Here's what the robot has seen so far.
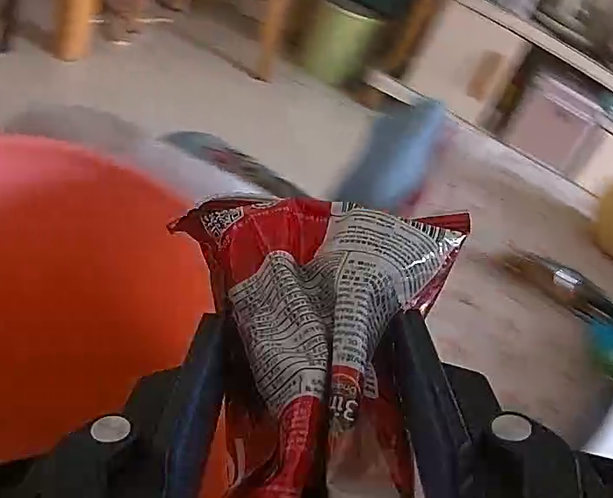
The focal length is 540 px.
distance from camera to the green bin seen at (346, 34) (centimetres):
142.5
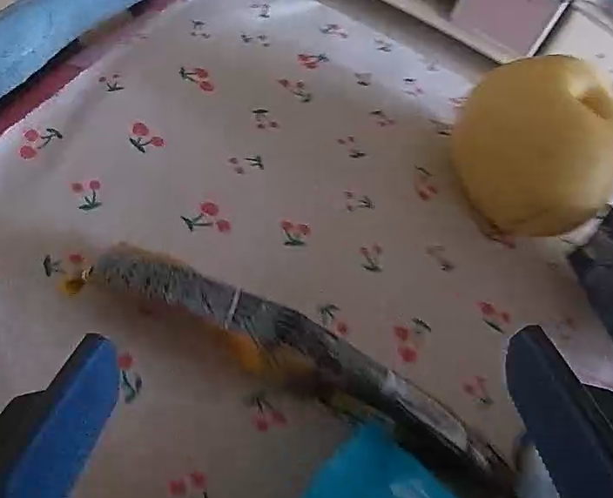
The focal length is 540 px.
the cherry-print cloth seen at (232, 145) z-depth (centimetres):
20.3
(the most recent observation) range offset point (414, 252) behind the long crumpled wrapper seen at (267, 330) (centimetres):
6.4
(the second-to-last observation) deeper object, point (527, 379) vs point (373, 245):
point (527, 379)
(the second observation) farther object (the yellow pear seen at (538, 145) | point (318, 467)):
yellow pear seen at (538, 145)
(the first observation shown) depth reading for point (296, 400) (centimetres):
9.7
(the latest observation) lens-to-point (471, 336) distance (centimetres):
19.0
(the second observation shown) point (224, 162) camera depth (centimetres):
19.7
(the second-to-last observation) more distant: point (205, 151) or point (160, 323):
point (205, 151)
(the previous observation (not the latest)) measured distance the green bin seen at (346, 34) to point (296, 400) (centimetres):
147.6
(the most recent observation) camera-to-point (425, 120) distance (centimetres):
25.7
